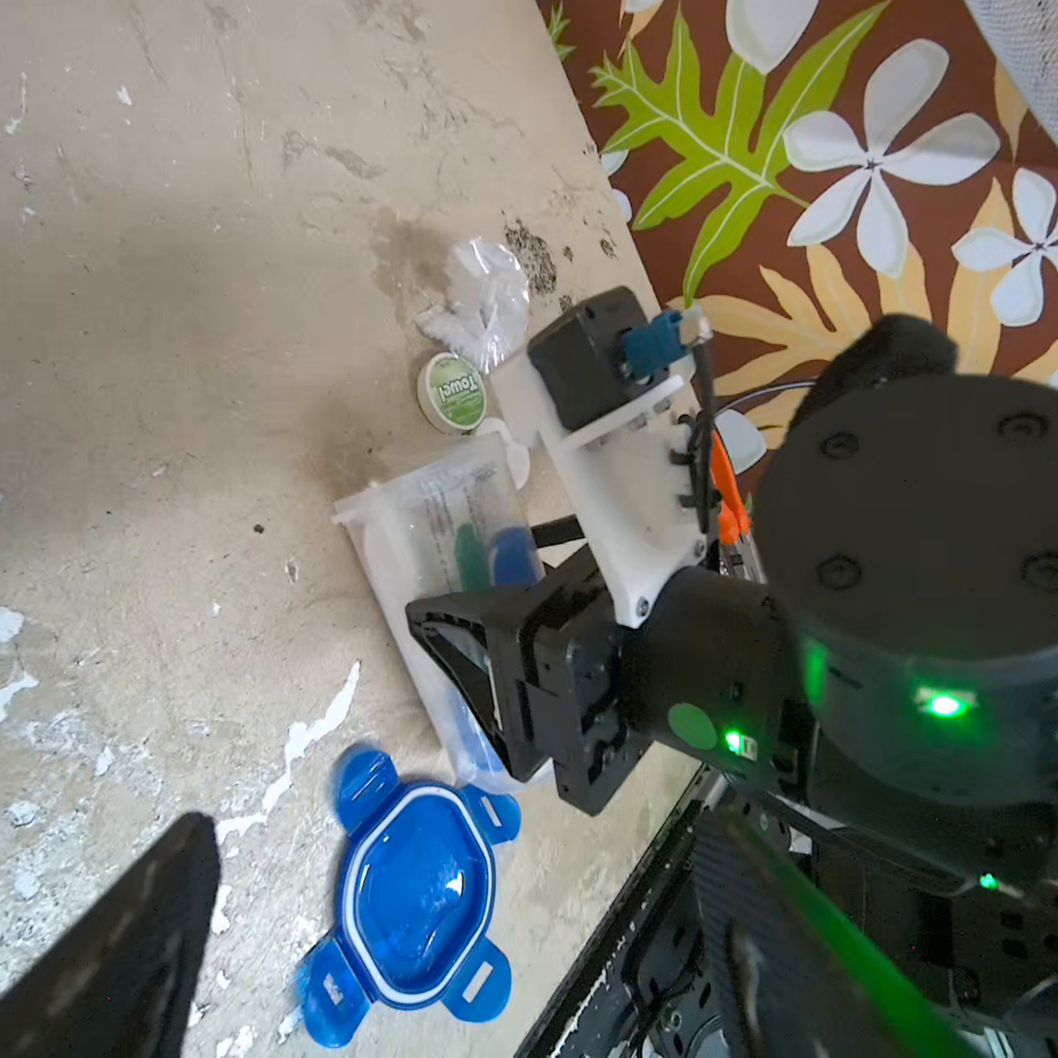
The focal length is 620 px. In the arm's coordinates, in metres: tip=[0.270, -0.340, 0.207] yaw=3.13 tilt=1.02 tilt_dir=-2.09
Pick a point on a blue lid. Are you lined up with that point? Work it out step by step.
Blue lid: at (408, 951)
Spot straight below the gripper: (148, 792)
Offset right in the image ≈ 0.121 m
Offset up in the image ≈ -0.066 m
Image right, in the arm's axes = (cos(yaw), sin(yaw)) = (cos(3.13), sin(3.13)) = (-1.000, 0.012)
Image up, in the arm's axes = (-sin(yaw), cos(yaw)) = (-0.012, -1.000)
Move = offset right × image right + offset up × image up = 0.121 × (-1.000, 0.012) + (-0.066) × (-0.012, -1.000) = (-0.120, 0.067) m
Goal = tip + move = (0.270, -0.340) + (-0.120, 0.067) = (0.150, -0.273) m
Length of the move = √((-0.120)² + 0.067²) = 0.137 m
Lined up (within 0.02 m)? 0.137 ≥ 0.02, so no
